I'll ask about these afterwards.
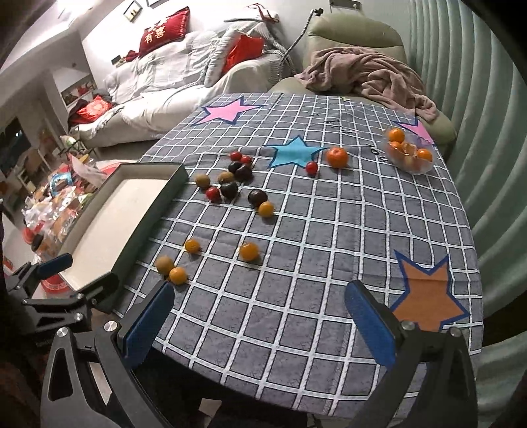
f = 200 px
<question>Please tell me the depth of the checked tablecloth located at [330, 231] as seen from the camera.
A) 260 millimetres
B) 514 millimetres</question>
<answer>A)</answer>
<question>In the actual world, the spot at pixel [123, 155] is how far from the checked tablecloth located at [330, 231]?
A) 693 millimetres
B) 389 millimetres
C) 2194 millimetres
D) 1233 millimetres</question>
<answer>C)</answer>
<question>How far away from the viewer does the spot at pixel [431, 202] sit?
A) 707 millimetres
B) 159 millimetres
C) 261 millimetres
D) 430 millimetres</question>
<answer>C)</answer>
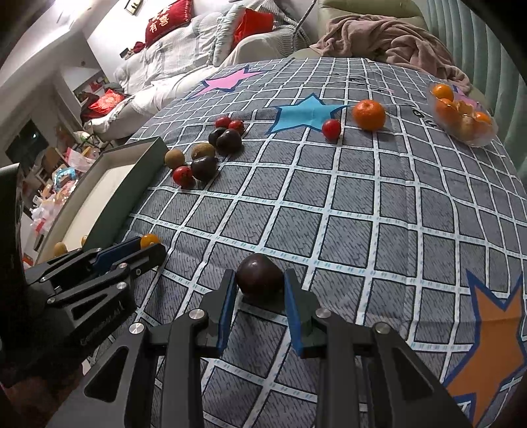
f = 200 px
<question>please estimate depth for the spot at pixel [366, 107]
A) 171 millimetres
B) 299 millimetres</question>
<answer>A)</answer>
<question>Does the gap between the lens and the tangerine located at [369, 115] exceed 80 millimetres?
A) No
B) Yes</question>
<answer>B)</answer>
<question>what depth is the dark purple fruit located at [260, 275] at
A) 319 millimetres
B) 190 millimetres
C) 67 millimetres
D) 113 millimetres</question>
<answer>D)</answer>
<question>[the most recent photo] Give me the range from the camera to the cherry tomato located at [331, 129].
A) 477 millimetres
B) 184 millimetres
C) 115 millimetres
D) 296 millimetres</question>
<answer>B)</answer>
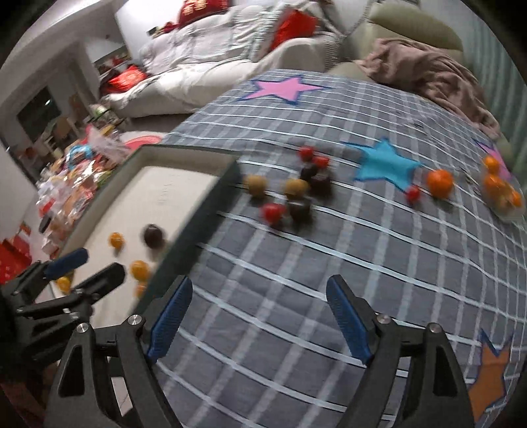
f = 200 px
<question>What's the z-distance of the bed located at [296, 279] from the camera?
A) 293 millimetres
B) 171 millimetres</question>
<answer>B)</answer>
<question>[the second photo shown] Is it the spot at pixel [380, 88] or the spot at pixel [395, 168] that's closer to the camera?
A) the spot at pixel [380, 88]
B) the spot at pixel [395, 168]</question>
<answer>B)</answer>
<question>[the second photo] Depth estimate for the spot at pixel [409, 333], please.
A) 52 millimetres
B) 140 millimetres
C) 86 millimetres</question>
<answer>C)</answer>
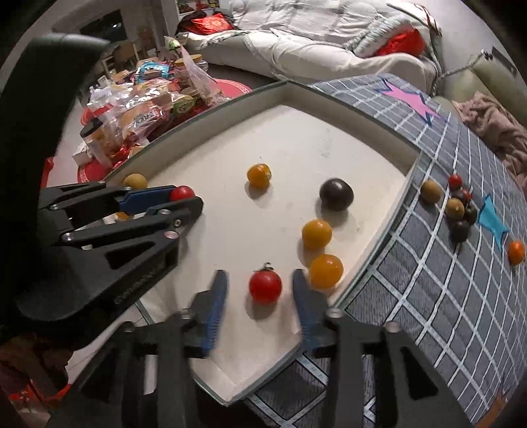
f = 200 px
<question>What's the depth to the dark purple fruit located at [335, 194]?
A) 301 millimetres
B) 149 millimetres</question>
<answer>B)</answer>
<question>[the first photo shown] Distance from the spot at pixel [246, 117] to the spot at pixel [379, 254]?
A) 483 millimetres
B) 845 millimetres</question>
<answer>A)</answer>
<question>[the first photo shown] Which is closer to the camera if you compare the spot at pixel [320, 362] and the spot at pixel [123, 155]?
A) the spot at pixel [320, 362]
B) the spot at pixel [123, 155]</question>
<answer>A)</answer>
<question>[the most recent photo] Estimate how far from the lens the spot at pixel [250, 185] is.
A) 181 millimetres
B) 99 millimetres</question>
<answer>A)</answer>
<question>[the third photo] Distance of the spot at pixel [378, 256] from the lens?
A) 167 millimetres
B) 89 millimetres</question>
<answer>A)</answer>
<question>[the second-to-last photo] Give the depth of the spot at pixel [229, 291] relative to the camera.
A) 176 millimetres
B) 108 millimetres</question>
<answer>A)</answer>
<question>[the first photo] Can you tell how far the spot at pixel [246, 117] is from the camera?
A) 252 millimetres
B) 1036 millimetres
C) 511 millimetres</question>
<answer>C)</answer>
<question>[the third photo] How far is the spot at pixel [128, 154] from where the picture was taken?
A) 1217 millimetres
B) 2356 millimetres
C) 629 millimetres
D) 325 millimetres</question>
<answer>C)</answer>
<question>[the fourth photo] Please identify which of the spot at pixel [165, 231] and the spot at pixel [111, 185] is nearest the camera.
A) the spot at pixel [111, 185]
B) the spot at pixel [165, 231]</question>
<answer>B)</answer>
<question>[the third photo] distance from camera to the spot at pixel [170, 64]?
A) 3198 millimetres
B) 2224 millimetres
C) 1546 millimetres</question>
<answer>C)</answer>
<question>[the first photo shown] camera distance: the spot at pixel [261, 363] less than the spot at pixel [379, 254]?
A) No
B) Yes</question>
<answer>B)</answer>
